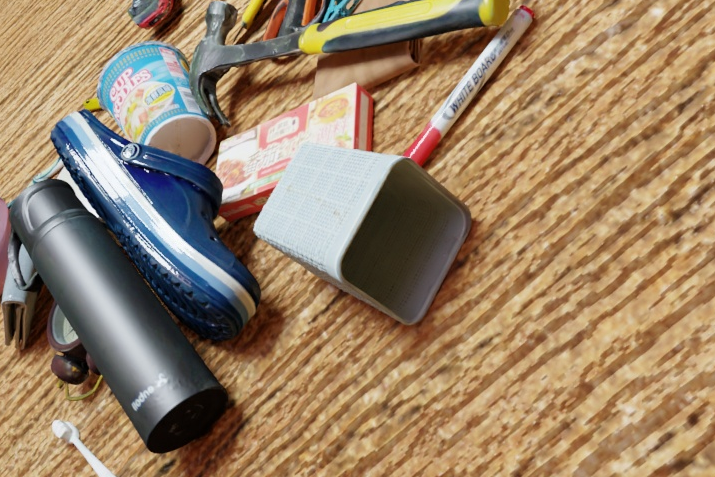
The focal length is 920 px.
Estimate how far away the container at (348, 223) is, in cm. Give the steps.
Edges: (284, 172), (451, 265)
Actual span parallel to the image plane ≈ 13.2 cm
Span in the image = √((451 − 284)² + (265 − 172)²) = 191 px
Distance = focal length × actual span ÷ span in the image = 920 × 13.2 ÷ 191 = 63.6 cm
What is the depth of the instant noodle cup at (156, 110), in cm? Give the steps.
Edges: (158, 41), (158, 148)
Actual span parallel to the image plane ≈ 10.2 cm
Span in the image = 148 − 41 = 107 px
Distance = focal length × actual span ÷ span in the image = 920 × 10.2 ÷ 107 = 87.7 cm
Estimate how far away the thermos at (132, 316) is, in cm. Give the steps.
Edges: (36, 182), (198, 438)
Actual span parallel to the image plane ≈ 23.9 cm
Span in the image = √((198 − 36)² + (438 − 182)²) = 303 px
Distance = focal length × actual span ÷ span in the image = 920 × 23.9 ÷ 303 = 72.6 cm
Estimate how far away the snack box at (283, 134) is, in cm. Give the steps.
Edges: (216, 176), (373, 103)
Actual span parallel to the image plane ≈ 14.4 cm
Span in the image = √((373 − 216)² + (176 − 103)²) = 173 px
Distance = focal length × actual span ÷ span in the image = 920 × 14.4 ÷ 173 = 76.6 cm
